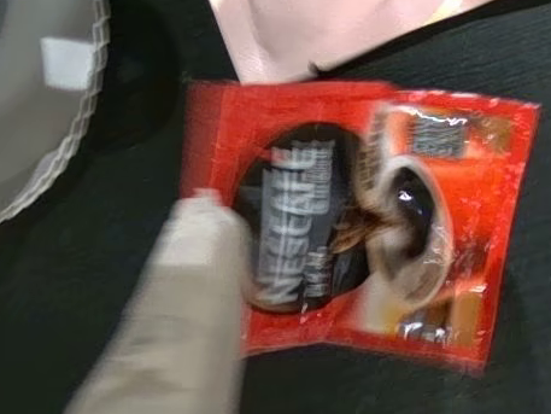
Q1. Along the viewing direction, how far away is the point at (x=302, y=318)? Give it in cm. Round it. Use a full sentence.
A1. The point at (x=302, y=318) appears at a camera distance of 18 cm.

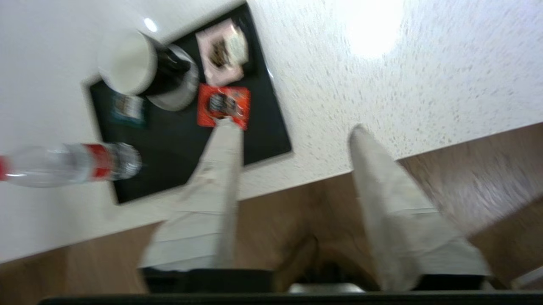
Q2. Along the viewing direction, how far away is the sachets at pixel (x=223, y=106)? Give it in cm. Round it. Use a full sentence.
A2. The sachets at pixel (x=223, y=106) appears at a camera distance of 44 cm.

